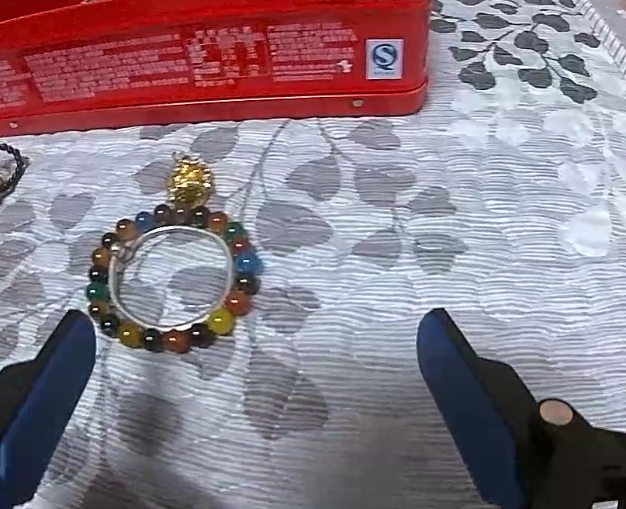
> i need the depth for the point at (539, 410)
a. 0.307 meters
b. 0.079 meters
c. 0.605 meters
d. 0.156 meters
b. 0.079 meters
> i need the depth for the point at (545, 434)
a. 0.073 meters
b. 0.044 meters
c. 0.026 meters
a. 0.073 meters
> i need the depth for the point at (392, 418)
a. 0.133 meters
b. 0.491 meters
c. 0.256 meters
a. 0.133 meters
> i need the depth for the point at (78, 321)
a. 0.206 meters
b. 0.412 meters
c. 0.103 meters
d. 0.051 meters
c. 0.103 meters
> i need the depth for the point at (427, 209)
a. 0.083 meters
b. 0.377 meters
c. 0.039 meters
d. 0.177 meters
d. 0.177 meters
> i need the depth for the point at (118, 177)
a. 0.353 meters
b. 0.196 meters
b. 0.196 meters
